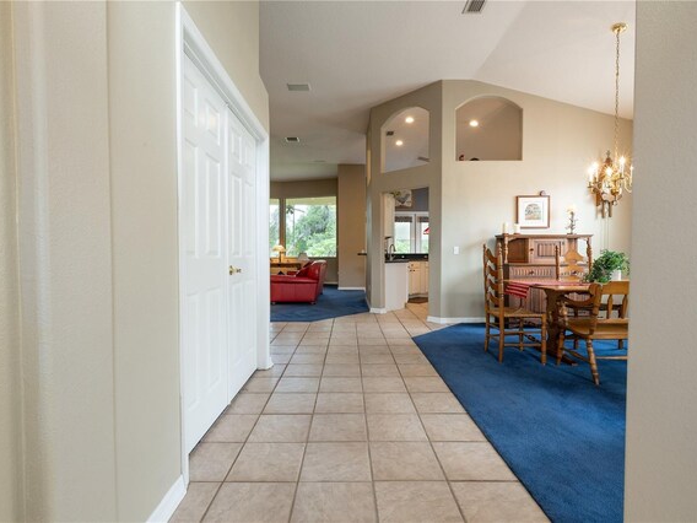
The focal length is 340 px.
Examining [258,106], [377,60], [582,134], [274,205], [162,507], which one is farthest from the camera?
[274,205]

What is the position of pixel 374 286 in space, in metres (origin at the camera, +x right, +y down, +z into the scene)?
(0.51, 0.48, 6.58)

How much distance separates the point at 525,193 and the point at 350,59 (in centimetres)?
337

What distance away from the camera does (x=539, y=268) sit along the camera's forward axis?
4.97 m

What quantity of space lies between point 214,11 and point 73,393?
2114 mm

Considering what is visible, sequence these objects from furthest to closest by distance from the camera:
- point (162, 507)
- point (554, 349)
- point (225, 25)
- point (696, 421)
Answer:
point (554, 349), point (225, 25), point (162, 507), point (696, 421)

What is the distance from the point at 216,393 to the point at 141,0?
206 cm

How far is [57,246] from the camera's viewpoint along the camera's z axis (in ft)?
2.91

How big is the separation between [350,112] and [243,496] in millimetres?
6321

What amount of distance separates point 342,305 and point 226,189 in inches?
211

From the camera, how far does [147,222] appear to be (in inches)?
51.9

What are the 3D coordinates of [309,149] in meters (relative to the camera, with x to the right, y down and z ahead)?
(-0.98, -2.86, 8.77)

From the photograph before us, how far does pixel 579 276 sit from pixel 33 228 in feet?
16.1

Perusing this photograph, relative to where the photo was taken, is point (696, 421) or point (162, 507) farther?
point (162, 507)

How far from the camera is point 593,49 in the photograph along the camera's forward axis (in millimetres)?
4237

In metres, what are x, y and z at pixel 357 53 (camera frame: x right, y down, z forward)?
(0.12, -2.68, 4.43)

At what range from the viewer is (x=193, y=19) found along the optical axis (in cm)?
172

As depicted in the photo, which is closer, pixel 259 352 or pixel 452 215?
pixel 259 352

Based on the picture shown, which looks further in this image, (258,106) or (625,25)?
(625,25)

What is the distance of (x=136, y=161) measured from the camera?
125 centimetres

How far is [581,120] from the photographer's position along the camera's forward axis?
5.61 m

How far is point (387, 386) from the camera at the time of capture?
9.42 feet

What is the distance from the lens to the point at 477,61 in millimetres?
4729
